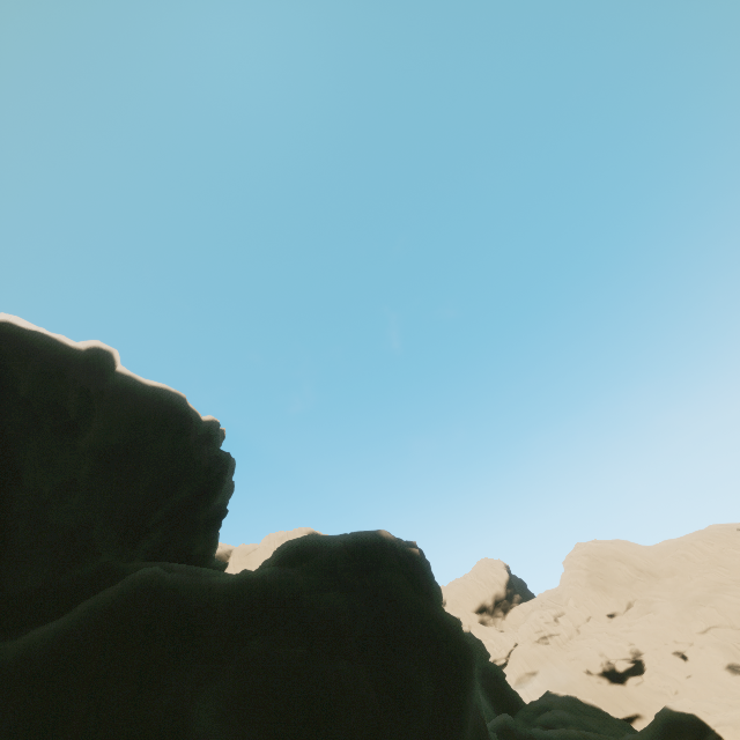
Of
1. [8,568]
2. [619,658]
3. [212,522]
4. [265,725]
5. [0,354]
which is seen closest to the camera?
[265,725]

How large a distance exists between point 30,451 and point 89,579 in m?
8.34

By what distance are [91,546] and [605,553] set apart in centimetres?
7302

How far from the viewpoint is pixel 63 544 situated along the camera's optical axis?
20500 mm

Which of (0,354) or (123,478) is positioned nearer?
(0,354)

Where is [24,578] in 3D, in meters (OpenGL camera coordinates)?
(-18.15, -10.97, -19.45)

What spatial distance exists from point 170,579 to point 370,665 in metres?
11.5

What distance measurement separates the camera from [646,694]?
149 ft

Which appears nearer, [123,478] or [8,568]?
[8,568]

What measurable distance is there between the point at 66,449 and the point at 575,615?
2805 inches

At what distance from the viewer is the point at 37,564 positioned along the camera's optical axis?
19766 millimetres

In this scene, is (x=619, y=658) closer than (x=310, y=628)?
No

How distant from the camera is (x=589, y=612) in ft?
190

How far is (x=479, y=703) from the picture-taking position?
16.4 meters

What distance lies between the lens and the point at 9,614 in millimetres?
18281

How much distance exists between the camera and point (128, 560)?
25.0 m

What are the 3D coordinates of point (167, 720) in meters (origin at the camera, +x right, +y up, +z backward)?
(-8.24, -14.25, -15.02)

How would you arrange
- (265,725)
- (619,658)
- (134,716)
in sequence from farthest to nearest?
(619,658) → (134,716) → (265,725)

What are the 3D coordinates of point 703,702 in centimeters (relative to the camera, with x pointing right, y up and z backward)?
(1861, -1854, -2064)

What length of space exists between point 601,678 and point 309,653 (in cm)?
5538

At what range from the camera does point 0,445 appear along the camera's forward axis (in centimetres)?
2086

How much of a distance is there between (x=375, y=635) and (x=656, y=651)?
175ft

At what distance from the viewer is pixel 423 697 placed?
14.4 m
